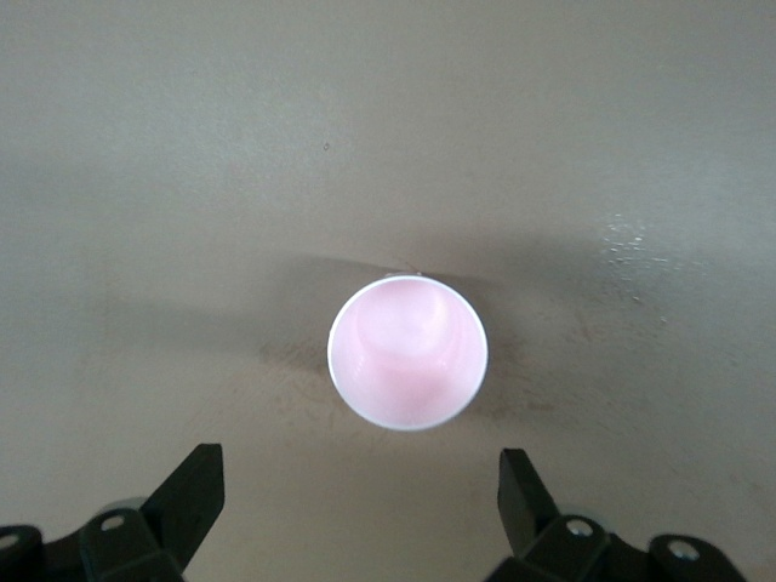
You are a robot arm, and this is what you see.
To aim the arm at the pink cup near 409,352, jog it 0.021 m right and 0.013 m up.
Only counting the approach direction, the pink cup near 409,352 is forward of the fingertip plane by 0.146 m.
